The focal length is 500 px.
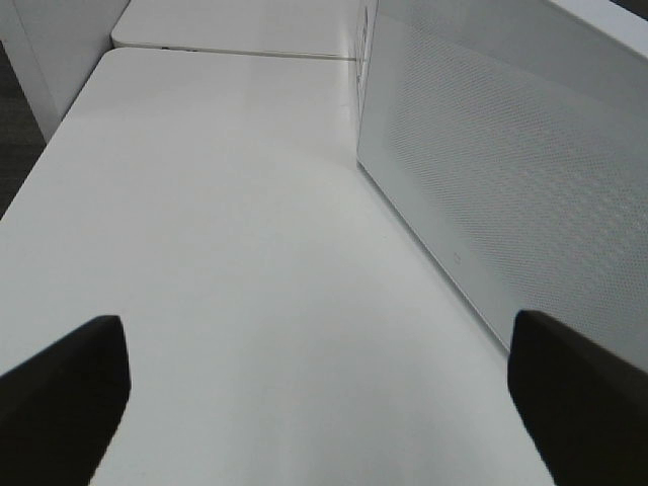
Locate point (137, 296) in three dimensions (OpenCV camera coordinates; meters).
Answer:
(-0.151, 0.061, 0.409)

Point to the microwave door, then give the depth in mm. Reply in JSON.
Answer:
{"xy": [506, 172], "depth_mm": 324}

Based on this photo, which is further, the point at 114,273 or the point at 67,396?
the point at 114,273

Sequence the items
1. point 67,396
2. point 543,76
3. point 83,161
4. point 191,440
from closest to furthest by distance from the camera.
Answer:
point 67,396, point 543,76, point 191,440, point 83,161

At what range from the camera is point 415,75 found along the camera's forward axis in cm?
38.9

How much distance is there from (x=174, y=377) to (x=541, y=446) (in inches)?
11.99

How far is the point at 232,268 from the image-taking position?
431 mm

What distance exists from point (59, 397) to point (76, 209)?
426 mm

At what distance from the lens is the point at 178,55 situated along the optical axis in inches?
26.09

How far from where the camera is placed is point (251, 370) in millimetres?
368

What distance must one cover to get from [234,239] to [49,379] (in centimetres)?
36.6

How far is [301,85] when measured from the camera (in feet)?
2.036

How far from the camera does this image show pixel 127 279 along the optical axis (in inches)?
16.51

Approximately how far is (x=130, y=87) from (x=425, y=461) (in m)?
0.521

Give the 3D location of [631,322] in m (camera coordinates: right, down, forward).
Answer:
(0.164, 0.054, 0.268)

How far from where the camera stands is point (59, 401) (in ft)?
0.299

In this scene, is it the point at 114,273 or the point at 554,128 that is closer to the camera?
the point at 554,128

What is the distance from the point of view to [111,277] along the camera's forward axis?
1.379 ft
